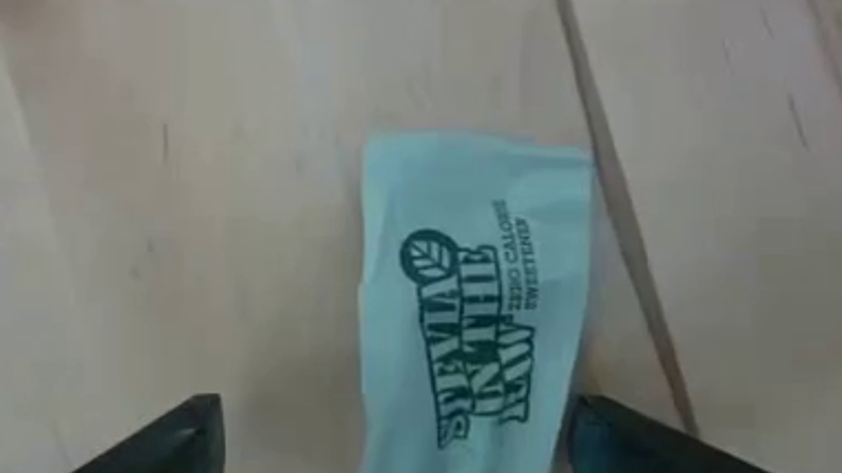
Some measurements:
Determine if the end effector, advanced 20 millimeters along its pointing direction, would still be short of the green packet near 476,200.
no
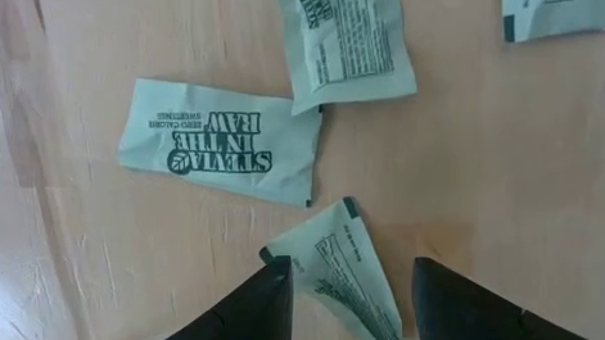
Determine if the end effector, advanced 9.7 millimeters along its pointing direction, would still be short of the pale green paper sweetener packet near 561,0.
yes
